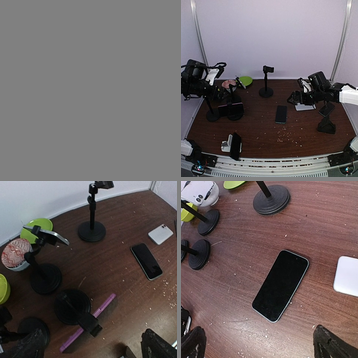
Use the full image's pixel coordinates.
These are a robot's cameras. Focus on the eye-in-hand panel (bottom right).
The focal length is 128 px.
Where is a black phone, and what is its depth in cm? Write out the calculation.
Location: (280, 285)
Endpoints: (263, 316), (297, 254)
Apparent size = sqrt((297 - 263)**2 + (316 - 254)**2) = 71 px
True size ~ 14.8 cm
Depth = focal length * true size / apparent size = 128 * 14.8 / 71 = 26.7 cm
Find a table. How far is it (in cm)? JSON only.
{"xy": [247, 233], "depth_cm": 34.5}
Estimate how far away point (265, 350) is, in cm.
23.8
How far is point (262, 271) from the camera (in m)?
0.29
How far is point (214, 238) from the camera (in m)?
0.41
